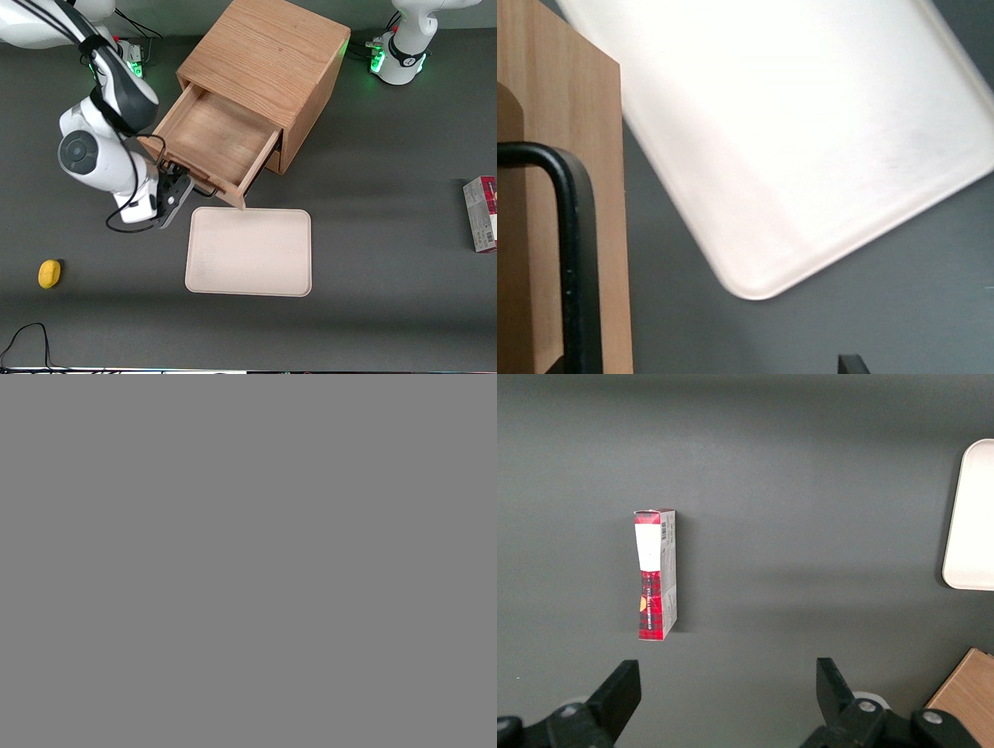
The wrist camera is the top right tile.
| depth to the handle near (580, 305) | 12.1 centimeters |
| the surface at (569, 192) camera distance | 12.8 centimeters |
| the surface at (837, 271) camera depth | 38.9 centimeters |
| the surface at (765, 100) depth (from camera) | 40.5 centimeters |
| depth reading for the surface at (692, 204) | 41.2 centimeters |
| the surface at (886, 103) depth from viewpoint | 38.7 centimeters |
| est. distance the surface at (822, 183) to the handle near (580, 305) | 29.9 centimeters |
